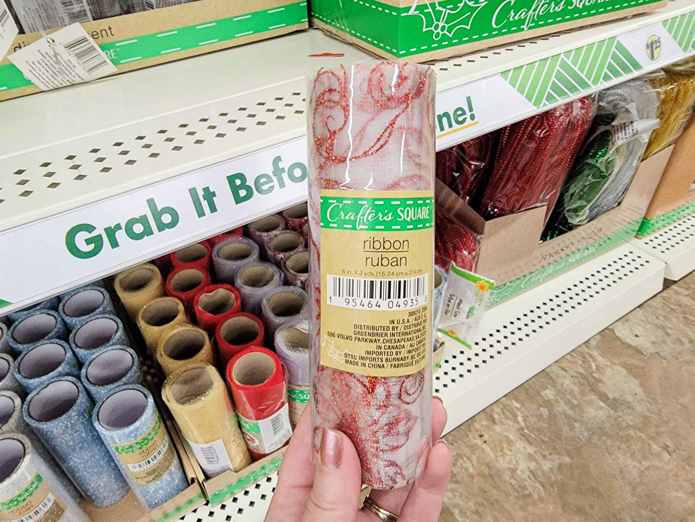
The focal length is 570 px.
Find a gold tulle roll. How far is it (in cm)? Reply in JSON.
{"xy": [206, 418], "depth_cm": 46.0}
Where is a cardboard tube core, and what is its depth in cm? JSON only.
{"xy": [53, 401], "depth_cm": 46.2}
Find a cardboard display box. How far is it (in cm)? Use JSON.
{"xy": [558, 253], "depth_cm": 76.0}
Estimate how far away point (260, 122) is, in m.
0.381
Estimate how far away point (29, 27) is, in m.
0.416
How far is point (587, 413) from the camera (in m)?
0.726
